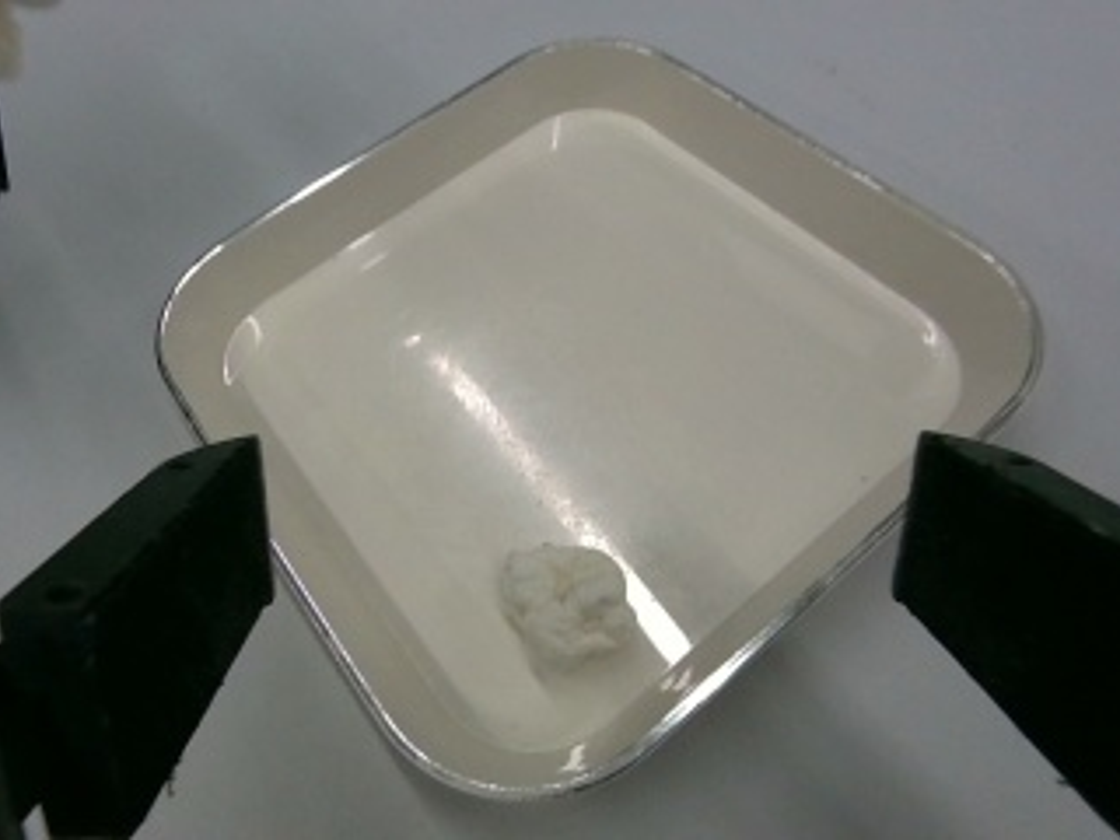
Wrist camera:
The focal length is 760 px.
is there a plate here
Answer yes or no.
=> Yes.
